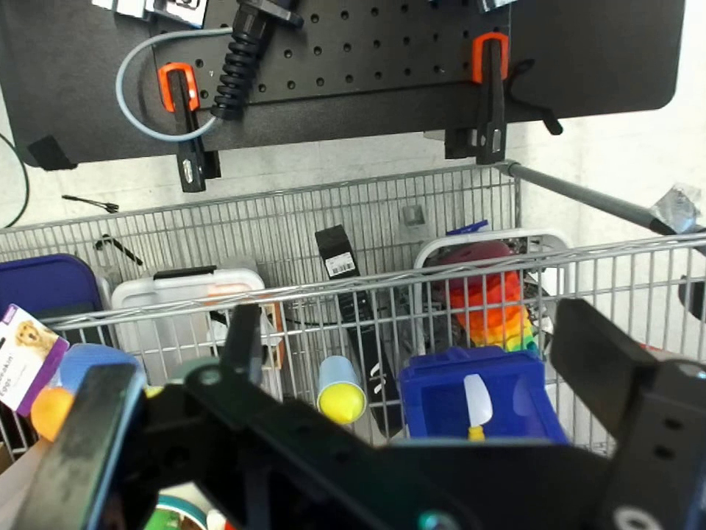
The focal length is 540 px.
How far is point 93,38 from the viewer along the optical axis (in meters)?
0.447

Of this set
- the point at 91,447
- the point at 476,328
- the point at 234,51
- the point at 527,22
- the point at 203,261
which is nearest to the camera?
the point at 91,447

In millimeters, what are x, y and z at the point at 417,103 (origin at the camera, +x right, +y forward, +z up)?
(57, 490, 145)

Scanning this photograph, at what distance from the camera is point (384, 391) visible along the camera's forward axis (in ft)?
3.621

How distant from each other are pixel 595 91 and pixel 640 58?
44mm

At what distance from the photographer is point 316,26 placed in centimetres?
45.5

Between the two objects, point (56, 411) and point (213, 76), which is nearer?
point (213, 76)

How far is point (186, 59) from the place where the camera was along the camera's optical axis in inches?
17.74

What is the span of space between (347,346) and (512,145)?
60.2cm

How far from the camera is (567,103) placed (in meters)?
0.501

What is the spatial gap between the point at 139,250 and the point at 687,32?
4.287 feet

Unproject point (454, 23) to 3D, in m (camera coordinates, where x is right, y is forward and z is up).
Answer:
(0.086, 0.467, 0.205)

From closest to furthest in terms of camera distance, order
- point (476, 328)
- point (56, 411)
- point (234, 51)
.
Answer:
point (234, 51)
point (56, 411)
point (476, 328)

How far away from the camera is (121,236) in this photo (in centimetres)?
122.0

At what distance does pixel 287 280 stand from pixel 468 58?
33.18 inches

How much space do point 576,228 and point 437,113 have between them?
91.2 centimetres

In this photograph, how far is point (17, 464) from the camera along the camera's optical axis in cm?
52.0

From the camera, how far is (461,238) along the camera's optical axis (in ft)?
3.500

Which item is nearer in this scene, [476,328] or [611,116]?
[476,328]

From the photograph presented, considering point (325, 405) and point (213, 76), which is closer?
point (213, 76)

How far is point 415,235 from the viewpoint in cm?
120.4

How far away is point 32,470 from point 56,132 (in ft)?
1.128

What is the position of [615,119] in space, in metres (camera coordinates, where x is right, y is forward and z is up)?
(0.592, 1.273, 0.329)
